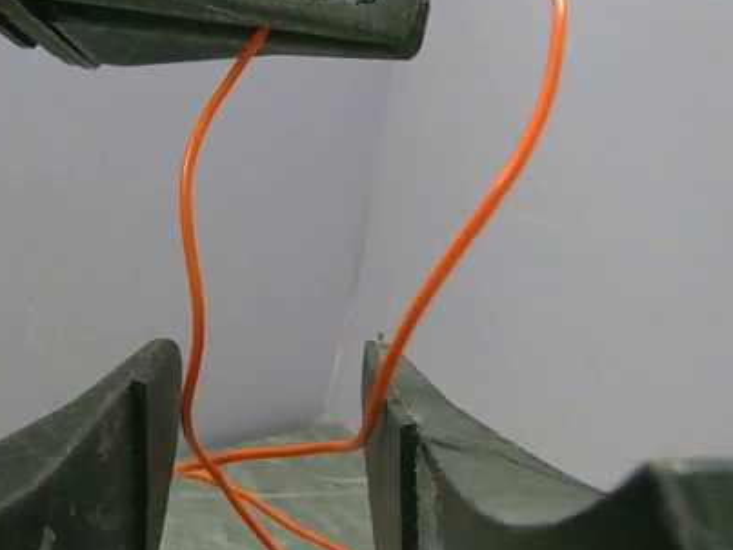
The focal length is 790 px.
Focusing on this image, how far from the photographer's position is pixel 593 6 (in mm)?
657

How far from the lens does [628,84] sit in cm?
63.9

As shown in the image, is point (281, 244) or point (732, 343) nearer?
point (732, 343)

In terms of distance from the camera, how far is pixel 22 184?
2.076ft

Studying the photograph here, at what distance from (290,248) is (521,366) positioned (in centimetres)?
26.9

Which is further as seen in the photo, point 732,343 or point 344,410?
point 344,410

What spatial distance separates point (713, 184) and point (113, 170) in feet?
1.58

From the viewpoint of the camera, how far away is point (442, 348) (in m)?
0.81

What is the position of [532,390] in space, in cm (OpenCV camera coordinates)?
(14.7, 10.4, 73.0)

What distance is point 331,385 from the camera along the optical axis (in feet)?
3.12

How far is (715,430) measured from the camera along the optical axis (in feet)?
1.98

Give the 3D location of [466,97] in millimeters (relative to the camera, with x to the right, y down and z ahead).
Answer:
(94, -171, 769)

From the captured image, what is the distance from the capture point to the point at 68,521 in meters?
0.09

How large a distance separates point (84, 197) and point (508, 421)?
1.436 feet

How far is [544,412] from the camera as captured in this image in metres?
0.72

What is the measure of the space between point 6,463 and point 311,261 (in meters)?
0.78

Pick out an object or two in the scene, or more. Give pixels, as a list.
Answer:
- hanging strands (191,232)

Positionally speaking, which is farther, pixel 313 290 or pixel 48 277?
pixel 313 290
